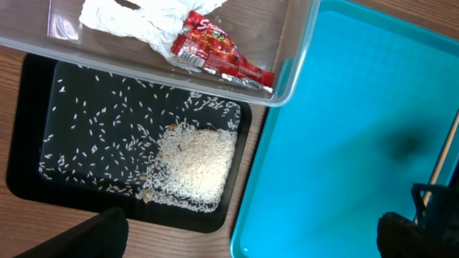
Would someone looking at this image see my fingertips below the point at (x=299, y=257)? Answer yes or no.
no
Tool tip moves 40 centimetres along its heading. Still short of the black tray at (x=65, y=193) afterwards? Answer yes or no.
no
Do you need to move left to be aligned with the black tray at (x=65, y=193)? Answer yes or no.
yes
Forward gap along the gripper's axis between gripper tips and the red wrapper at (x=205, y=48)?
around 26.5 centimetres
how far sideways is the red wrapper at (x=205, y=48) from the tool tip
left 6.0 centimetres
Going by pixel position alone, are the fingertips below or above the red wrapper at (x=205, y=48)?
below
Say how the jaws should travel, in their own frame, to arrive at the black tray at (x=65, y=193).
left 25.6 centimetres / down 16.1 centimetres / forward 20.7 centimetres
